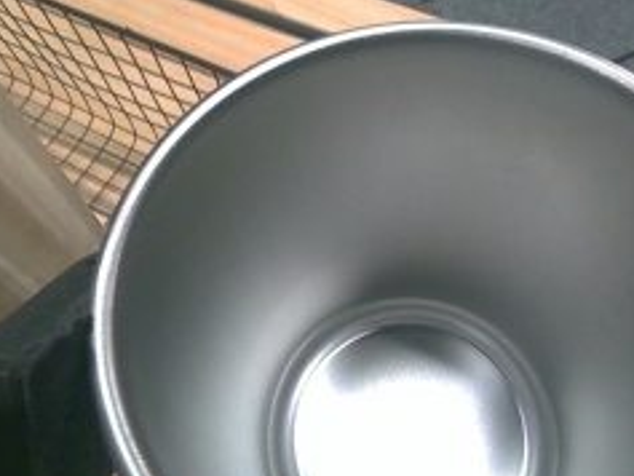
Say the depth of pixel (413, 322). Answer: 119 mm
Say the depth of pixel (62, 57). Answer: 314 mm
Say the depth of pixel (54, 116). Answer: 294 mm
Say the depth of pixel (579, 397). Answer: 93 mm
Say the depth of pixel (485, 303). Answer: 108 mm
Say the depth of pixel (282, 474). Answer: 100 mm
